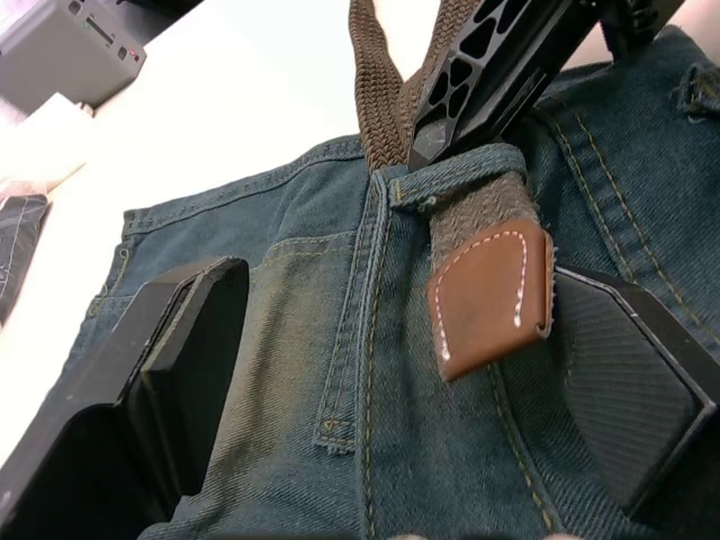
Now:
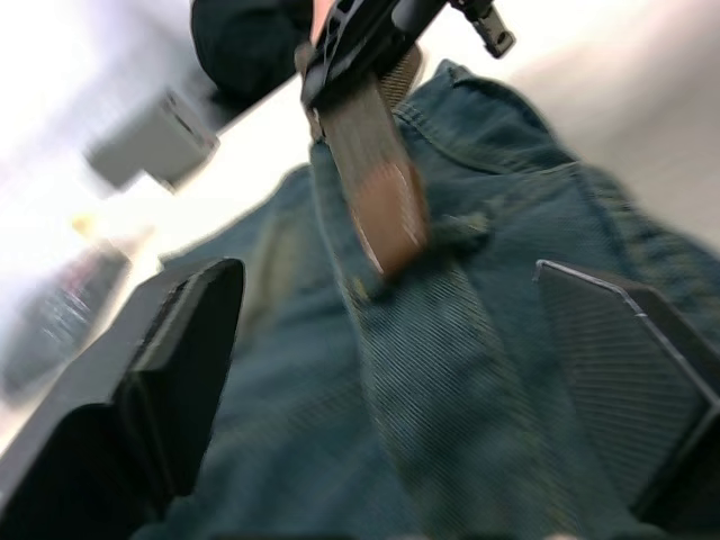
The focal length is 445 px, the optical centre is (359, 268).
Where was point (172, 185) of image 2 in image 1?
[93, 108]
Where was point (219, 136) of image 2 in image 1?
[144, 46]
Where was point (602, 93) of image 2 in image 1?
hidden
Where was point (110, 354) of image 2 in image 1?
on the gripper
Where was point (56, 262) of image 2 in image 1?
out of view
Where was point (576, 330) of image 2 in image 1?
on the gripper
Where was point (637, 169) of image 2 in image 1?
hidden
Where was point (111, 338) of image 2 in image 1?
on the gripper
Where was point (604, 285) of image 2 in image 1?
on the gripper
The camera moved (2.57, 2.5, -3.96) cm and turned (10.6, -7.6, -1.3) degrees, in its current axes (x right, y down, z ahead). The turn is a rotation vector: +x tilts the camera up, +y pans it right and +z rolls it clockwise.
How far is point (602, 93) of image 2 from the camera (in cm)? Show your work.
Match in image 1: hidden, so can't triangulate
Depth: about 24.1 cm
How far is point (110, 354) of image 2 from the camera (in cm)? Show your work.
Match in image 1: it moves with the camera, so can't triangulate
Depth: about 6.2 cm
